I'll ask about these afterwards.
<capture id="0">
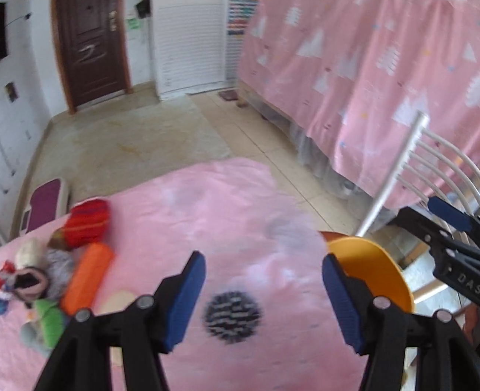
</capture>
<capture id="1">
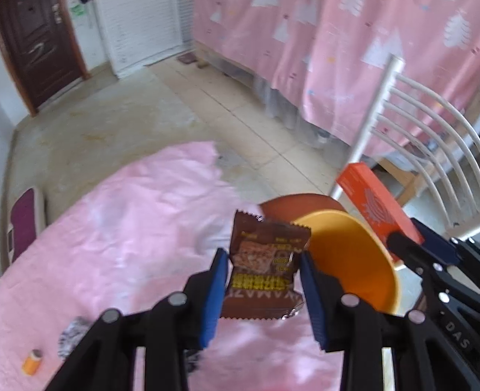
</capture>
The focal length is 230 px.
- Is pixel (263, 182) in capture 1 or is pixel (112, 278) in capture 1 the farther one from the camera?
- Pixel (263, 182) in capture 1.
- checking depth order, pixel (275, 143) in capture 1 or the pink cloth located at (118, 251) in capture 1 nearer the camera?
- The pink cloth located at (118, 251) in capture 1.
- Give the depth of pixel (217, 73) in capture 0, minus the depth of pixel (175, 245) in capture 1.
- 210.5 centimetres.
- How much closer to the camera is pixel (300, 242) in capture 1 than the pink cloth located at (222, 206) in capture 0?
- 15.8 centimetres.
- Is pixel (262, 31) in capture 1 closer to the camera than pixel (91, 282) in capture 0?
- Nope.
